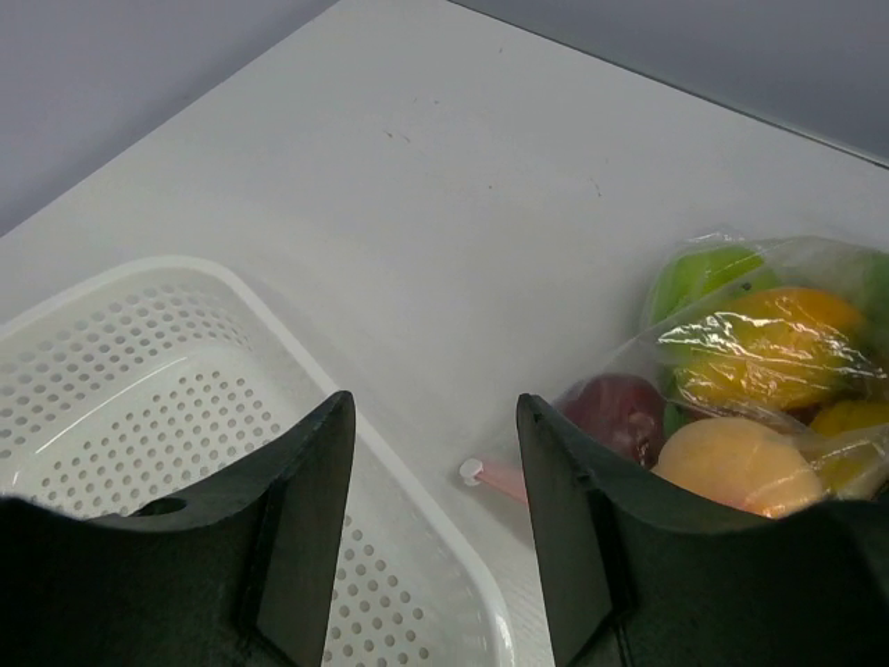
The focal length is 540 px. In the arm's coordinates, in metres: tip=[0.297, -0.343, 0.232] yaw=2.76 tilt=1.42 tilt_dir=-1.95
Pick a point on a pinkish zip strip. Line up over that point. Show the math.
Pinkish zip strip: at (488, 474)
Going straight down, the gripper lands at: (448, 524)
Gap right in the image ~ 0.024 m
Gap up in the image ~ 0.052 m
Image right, in the arm's axes = (cos(yaw), sin(yaw)) = (cos(2.76), sin(2.76)) = (-0.928, 0.372)
Image up, in the arm's axes = (-sin(yaw), cos(yaw)) = (-0.372, -0.928)
Move = gap right * image right + gap up * image up = 0.024 * (-0.928, 0.372) + 0.052 * (-0.372, -0.928) = (-0.042, -0.039) m
Goal = tip + move = (0.297, -0.343) + (-0.042, -0.039) = (0.255, -0.382) m
Length of the move = sqrt((-0.042)**2 + (-0.039)**2) = 0.057 m
Already lined up (within 0.02 m)? 0.057 >= 0.02, so no
